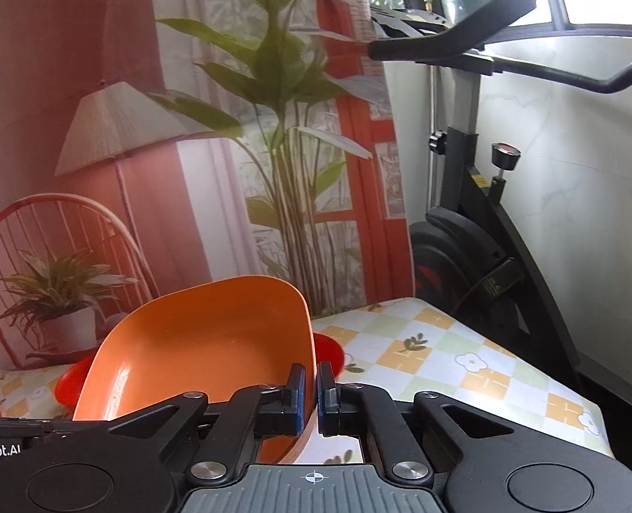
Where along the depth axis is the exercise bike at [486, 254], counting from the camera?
about 60.3 cm
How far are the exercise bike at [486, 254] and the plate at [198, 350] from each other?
about 57.4 cm
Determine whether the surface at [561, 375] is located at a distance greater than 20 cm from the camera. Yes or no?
yes
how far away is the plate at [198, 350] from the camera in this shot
about 19.5 cm
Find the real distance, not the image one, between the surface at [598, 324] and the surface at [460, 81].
about 64.4 cm
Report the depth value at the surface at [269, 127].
about 56.9 cm
